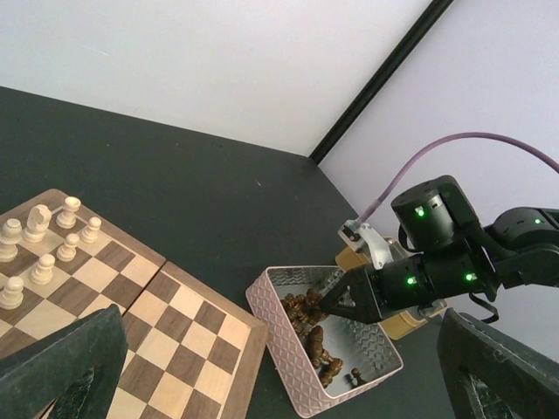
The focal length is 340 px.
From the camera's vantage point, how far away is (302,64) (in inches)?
29.65

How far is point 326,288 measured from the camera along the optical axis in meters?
0.56

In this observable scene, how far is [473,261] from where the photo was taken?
13.47 inches

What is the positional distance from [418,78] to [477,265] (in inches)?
25.80

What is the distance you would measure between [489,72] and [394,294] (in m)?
0.63

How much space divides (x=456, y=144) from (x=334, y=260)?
0.41m

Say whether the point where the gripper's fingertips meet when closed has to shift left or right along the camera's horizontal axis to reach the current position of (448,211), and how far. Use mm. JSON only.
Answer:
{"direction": "right", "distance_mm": 168}

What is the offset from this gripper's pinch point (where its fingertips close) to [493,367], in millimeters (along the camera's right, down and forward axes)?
(44, -1, -25)

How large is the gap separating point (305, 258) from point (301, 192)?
22.6 centimetres

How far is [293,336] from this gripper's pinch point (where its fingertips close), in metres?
0.31

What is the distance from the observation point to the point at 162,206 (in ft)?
1.58

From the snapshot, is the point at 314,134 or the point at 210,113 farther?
the point at 314,134

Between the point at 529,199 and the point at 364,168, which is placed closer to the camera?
the point at 529,199

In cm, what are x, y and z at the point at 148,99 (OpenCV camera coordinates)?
(-24.4, -20.8, 62.9)

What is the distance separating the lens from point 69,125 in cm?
49.2

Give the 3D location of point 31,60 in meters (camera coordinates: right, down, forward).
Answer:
(-0.360, -0.219, 0.488)

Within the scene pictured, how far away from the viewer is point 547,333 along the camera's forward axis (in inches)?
26.24

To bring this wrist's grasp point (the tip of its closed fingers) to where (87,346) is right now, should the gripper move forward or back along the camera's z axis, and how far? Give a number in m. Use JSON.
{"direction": "back", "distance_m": 0.018}

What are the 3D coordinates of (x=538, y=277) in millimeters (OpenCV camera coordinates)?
(232, 59, 305)

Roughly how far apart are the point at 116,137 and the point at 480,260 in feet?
1.73

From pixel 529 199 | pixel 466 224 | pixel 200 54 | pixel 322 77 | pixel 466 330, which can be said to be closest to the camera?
pixel 466 330

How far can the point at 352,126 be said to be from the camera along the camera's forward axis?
0.97m

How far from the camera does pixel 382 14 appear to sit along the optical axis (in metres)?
0.76

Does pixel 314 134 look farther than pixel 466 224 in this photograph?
Yes

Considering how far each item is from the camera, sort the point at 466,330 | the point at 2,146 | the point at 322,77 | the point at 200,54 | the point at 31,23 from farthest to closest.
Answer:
the point at 322,77 → the point at 200,54 → the point at 31,23 → the point at 2,146 → the point at 466,330

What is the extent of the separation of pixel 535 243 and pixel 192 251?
1.243ft

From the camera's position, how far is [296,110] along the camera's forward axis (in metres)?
0.86
